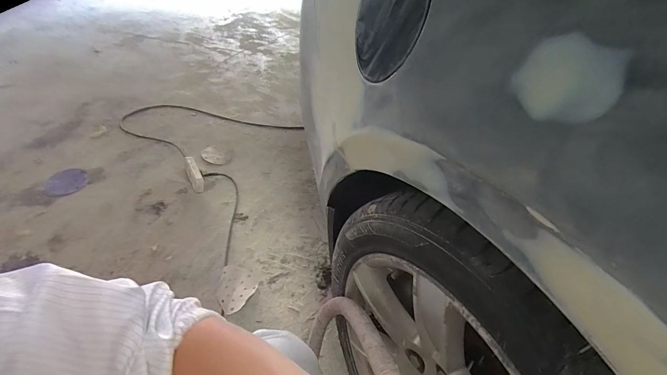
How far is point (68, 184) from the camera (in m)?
1.23
